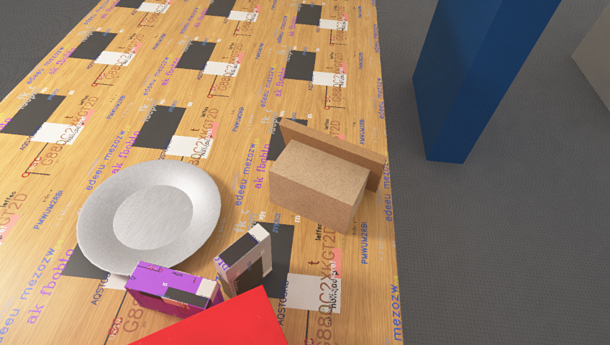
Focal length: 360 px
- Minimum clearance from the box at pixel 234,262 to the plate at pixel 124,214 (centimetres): 7
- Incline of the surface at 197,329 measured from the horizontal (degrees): 0
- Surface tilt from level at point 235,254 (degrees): 0
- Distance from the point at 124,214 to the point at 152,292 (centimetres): 18
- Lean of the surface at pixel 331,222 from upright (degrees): 0
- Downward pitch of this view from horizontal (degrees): 50
